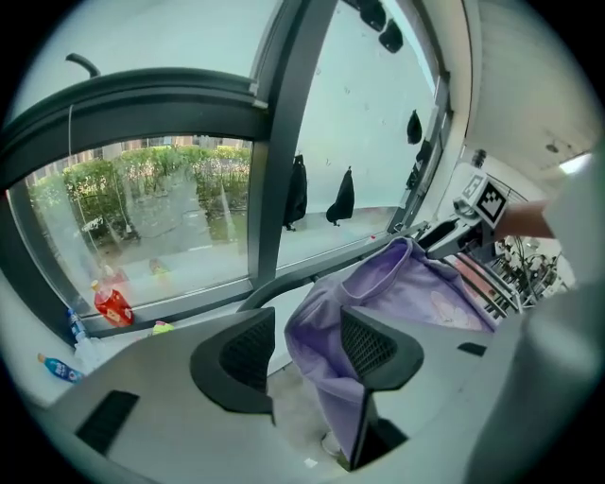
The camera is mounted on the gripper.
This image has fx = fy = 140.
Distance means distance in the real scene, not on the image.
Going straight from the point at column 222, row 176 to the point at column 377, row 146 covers 31.2 inches.
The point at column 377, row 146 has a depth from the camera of 26.2 inches.
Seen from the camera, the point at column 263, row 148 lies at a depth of 11.7 inches.
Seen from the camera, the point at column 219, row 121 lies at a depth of 8.6 inches.
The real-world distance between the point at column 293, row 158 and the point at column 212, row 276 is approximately 20.9 inches.
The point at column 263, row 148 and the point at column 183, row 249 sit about 15.6 inches from each other.
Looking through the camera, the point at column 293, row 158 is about 13.3 inches away.
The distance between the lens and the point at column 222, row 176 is 13.3 inches.
